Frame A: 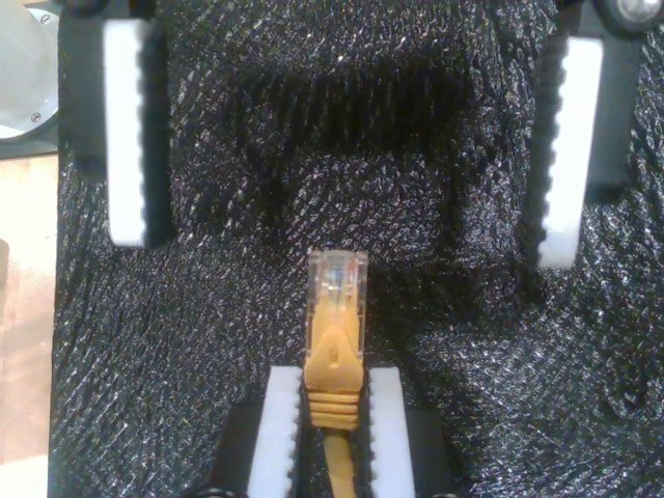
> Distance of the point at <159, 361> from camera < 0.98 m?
Yep.
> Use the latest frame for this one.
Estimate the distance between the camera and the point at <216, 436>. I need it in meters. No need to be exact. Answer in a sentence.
Relative to the camera, the point at <216, 436> sits at a depth of 0.39 m.
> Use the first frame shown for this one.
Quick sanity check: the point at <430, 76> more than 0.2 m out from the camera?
Yep.
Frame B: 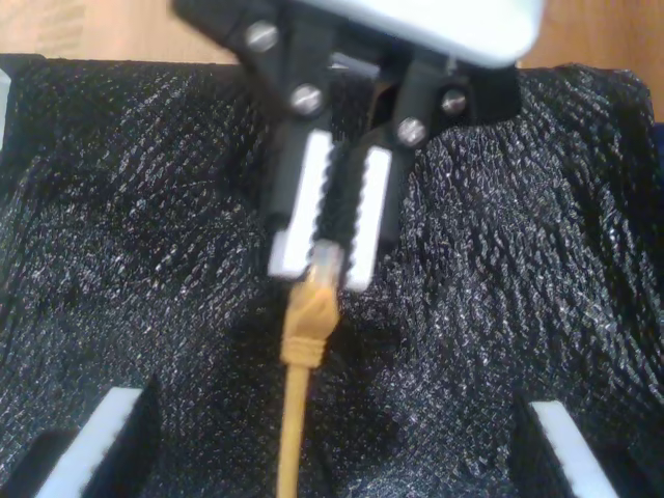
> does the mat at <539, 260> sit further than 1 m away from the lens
Nope.
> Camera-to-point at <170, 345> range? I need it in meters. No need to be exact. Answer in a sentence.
As far as I can tell, the point at <170, 345> is 0.45 m from the camera.
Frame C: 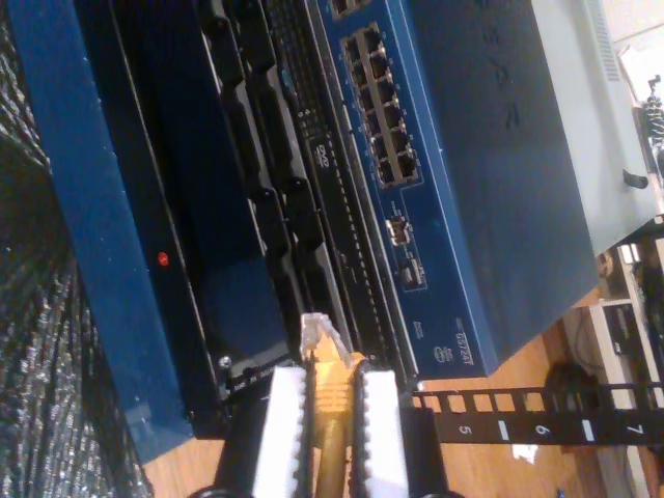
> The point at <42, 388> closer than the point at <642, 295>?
Yep.
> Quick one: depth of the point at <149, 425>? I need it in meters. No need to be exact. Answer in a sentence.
The point at <149, 425> lies at roughly 0.48 m from the camera.
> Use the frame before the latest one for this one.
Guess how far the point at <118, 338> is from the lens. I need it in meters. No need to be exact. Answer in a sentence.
The distance between the lens and the point at <118, 338> is 0.45 m.
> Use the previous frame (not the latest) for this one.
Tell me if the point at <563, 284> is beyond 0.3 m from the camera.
Yep.
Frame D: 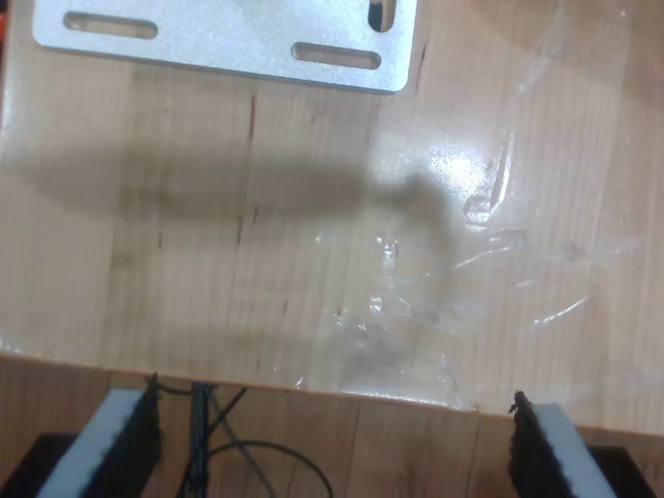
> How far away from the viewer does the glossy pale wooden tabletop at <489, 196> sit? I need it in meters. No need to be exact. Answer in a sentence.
The camera is separated from the glossy pale wooden tabletop at <489, 196> by 0.24 m.
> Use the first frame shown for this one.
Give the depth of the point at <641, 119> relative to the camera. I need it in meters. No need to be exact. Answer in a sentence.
The point at <641, 119> is at a depth of 0.39 m.
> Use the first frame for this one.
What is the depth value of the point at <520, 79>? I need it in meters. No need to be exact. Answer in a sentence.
The distance from the camera to the point at <520, 79> comes out to 0.40 m.
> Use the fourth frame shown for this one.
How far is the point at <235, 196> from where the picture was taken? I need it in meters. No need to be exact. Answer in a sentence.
The camera is separated from the point at <235, 196> by 0.23 m.
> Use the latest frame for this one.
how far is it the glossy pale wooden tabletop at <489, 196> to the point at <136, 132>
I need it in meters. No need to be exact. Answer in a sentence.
As the crow flies, the glossy pale wooden tabletop at <489, 196> to the point at <136, 132> is 0.13 m.
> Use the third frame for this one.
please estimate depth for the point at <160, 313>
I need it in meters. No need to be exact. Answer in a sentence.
The photo places the point at <160, 313> at a depth of 0.50 m.
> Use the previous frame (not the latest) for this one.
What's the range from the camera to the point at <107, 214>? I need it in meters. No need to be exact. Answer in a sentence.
The point at <107, 214> lies at roughly 0.48 m from the camera.
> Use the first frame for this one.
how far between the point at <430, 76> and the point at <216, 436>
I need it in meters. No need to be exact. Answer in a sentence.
Measured point to point, the point at <430, 76> and the point at <216, 436> are 0.27 m apart.
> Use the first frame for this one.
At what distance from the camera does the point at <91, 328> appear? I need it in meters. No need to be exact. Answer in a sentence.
The point at <91, 328> appears at a camera distance of 0.42 m.
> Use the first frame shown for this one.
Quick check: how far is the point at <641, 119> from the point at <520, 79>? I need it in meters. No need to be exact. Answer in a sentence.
The estimated distance from the point at <520, 79> to the point at <641, 119> is 0.08 m.
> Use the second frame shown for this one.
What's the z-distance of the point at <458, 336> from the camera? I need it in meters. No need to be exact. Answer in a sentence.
The point at <458, 336> has a depth from the camera of 0.47 m.
